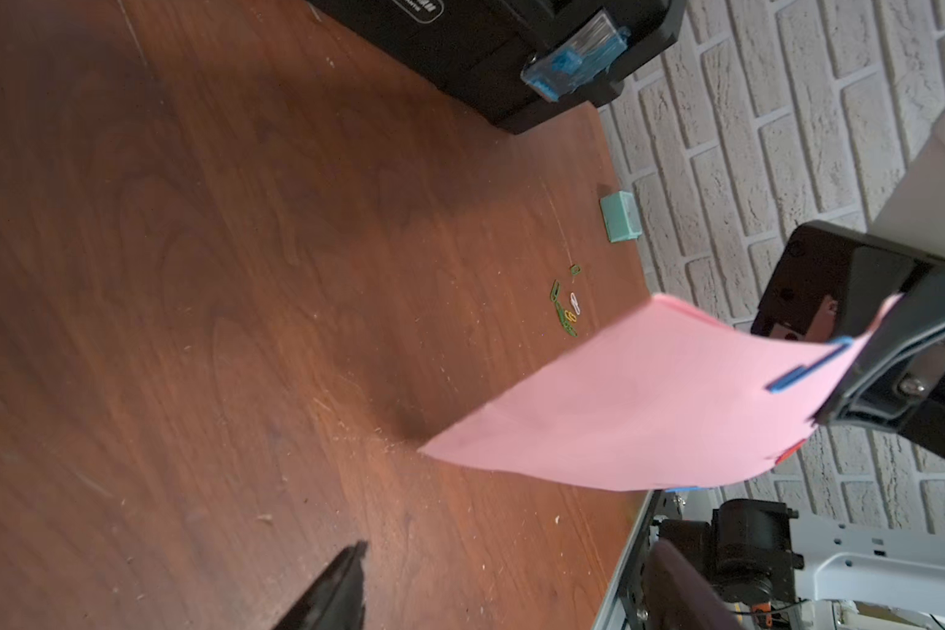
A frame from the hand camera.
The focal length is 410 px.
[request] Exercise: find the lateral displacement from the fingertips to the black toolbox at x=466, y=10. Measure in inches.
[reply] Left by 1.1 in
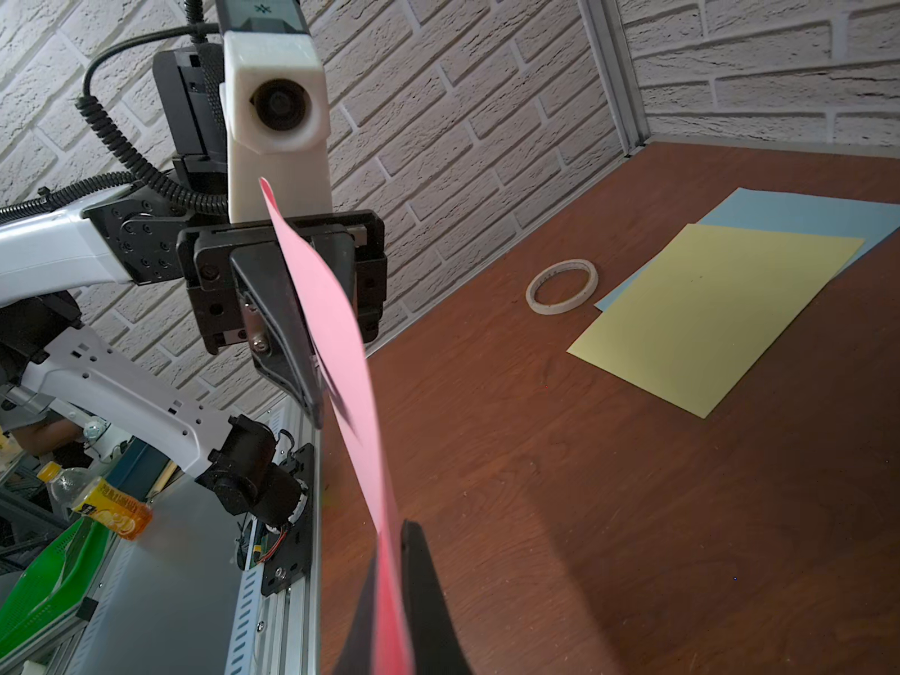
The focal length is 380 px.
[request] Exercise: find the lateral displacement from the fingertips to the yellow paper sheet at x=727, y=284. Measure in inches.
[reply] Right by 12.3 in
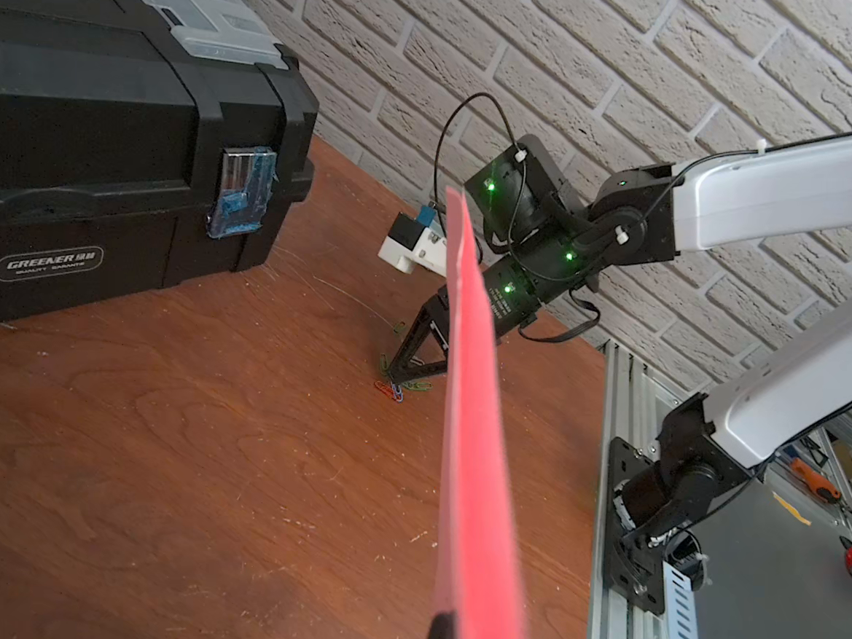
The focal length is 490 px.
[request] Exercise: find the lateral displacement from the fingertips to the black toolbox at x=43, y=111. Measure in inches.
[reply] Left by 8.8 in
